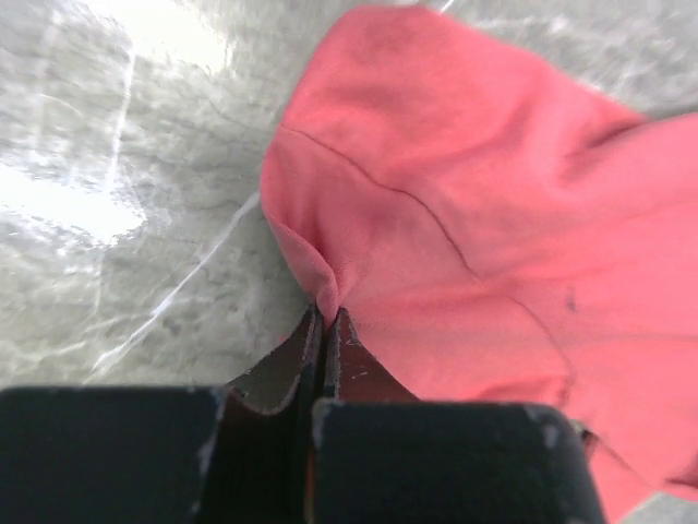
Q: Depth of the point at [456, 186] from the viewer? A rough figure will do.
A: 17 centimetres or so.
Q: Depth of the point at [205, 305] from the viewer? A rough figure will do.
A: 17 centimetres or so.
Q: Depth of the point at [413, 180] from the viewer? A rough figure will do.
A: 17 centimetres or so.
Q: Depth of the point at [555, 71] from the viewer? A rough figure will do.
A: 18 centimetres or so.
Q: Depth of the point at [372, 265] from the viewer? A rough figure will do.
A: 17 centimetres or so.
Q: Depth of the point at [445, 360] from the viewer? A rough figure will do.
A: 20 centimetres or so.
